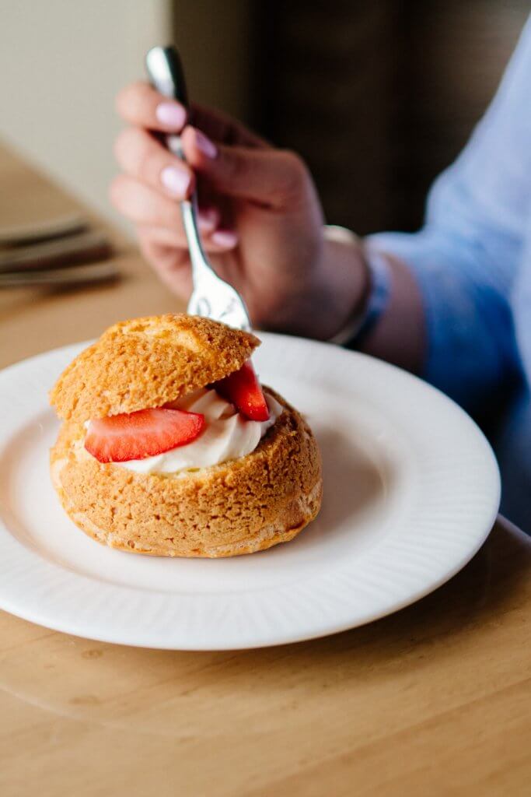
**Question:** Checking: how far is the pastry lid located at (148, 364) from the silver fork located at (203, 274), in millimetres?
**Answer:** Roughly 141 millimetres.

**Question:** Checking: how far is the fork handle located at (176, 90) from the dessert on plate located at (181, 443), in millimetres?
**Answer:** Roughly 216 millimetres.

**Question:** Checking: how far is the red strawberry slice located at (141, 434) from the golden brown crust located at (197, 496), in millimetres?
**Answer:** Roughly 27 millimetres.

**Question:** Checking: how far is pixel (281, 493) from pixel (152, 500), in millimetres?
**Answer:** Roughly 43 millimetres.

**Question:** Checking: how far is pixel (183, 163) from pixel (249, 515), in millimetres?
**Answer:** Roughly 202 millimetres.

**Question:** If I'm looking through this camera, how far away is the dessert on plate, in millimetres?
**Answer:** Roughly 429 millimetres.

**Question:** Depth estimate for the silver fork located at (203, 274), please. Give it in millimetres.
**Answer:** Roughly 563 millimetres.

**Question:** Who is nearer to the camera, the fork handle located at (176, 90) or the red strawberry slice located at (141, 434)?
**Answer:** The red strawberry slice.

